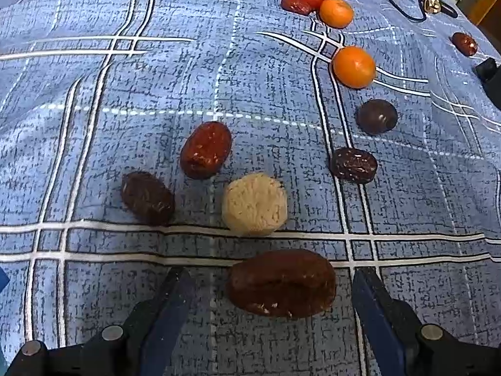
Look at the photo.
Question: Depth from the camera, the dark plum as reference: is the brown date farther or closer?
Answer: closer

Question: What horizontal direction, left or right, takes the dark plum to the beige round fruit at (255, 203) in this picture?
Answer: left

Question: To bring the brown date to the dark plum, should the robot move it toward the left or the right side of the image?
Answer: right

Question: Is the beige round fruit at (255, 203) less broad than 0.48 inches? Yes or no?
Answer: no

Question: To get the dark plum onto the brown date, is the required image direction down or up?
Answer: down

